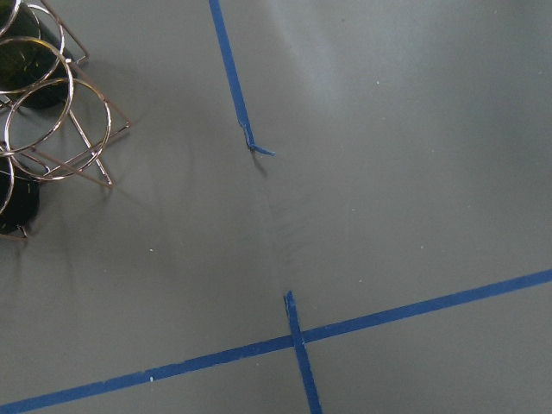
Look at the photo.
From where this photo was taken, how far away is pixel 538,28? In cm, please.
It's roughly 39.3 cm from the lens.
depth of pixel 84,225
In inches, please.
Roughly 14.4 in from the viewpoint.
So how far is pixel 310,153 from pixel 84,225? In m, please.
Straight line: 0.216 m.
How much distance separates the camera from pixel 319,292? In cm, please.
Its depth is about 34.8 cm.
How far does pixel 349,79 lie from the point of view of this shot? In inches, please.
It's roughly 15.3 in from the lens.
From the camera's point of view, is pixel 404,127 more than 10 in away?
Yep
